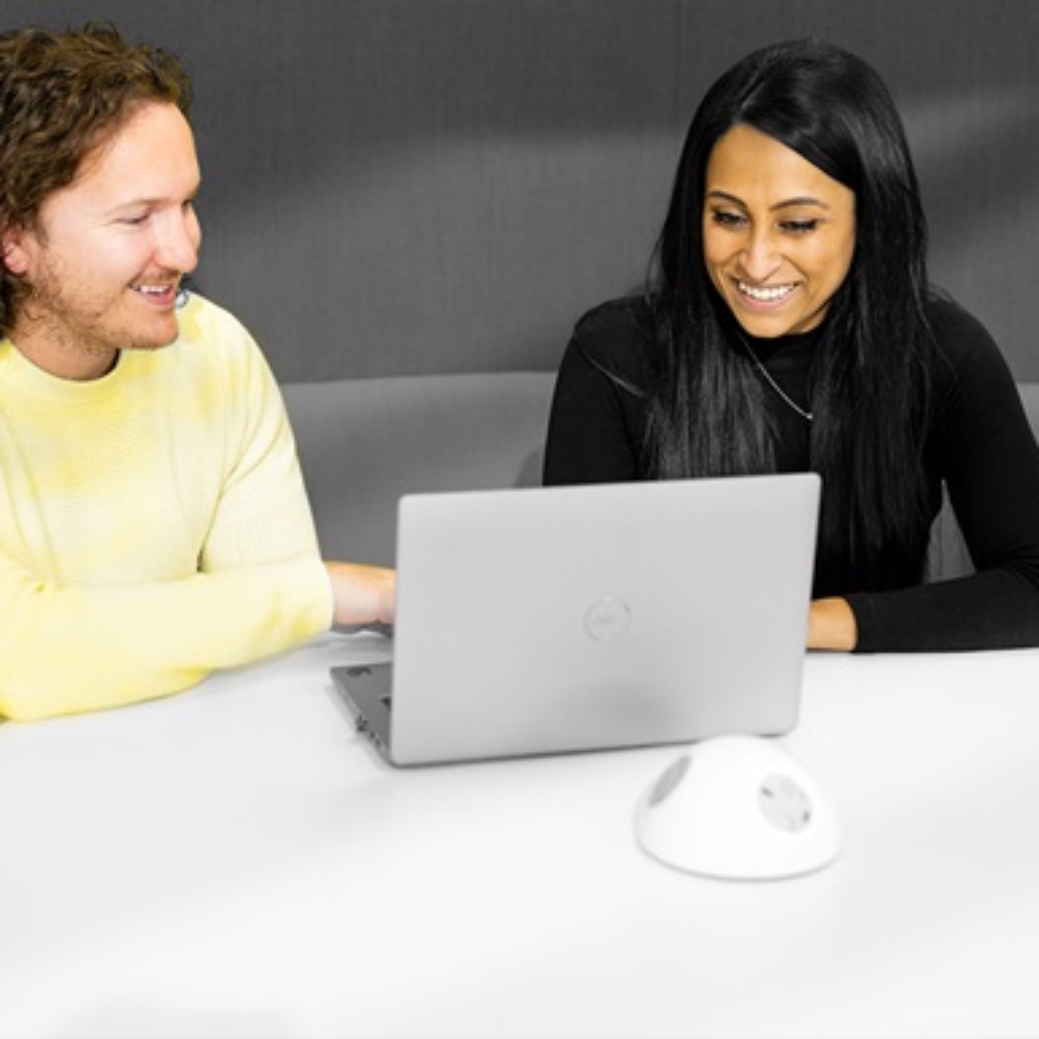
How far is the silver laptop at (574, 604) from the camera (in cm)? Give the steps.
Endpoints: (331, 668), (807, 644)
True span ≈ 36.8 cm
Span in the image = √((807 - 331)² + (668 - 644)²) = 477 px
Focal length ≈ 2020 px
Distance from the camera = focal length × true span / span in the image = 2020 × 36.8 / 477 = 155.8 cm
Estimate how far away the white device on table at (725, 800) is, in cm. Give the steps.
Endpoints: (633, 819), (840, 819)
True span ≈ 14.7 cm
Span in the image = 840 - 633 = 207 px
Distance from the camera = focal length × true span / span in the image = 2020 × 14.7 / 207 = 143.4 cm
